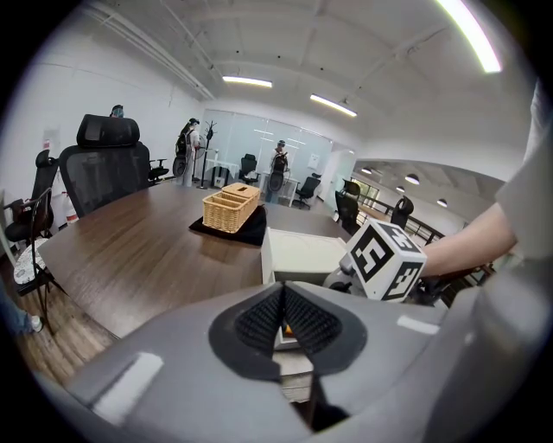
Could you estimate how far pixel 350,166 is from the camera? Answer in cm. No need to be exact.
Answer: 378 cm
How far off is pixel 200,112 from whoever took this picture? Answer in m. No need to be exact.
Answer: 3.01 m
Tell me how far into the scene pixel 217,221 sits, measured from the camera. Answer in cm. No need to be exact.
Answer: 39 cm
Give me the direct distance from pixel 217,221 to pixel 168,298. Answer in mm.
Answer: 259 mm
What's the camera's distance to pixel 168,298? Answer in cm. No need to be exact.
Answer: 17 cm
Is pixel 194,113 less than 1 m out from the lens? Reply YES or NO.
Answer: NO
